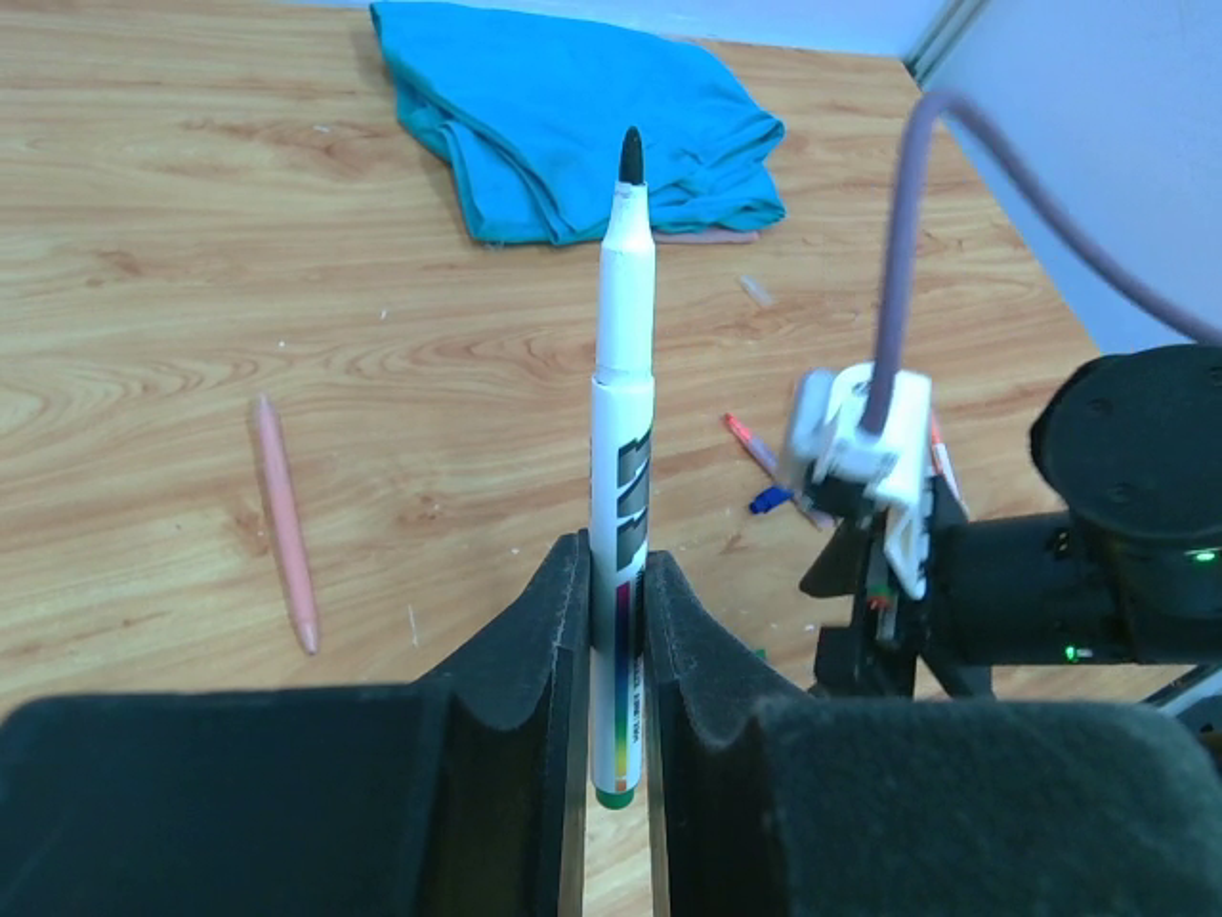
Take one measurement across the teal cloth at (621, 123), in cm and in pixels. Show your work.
Real span: about 30.9 cm
Opposite edges: (401, 123), (783, 123)
Apparent span = 783 - 401 = 382 px
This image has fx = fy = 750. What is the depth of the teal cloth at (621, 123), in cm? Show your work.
Distance = focal length * real span / apparent span = 750 * 30.9 / 382 = 60.7 cm
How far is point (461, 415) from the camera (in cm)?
45.8
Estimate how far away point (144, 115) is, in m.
0.474
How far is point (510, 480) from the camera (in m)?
0.449
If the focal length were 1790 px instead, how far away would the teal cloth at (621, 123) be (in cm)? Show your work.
Distance = focal length * real span / apparent span = 1790 * 30.9 / 382 = 144.8 cm
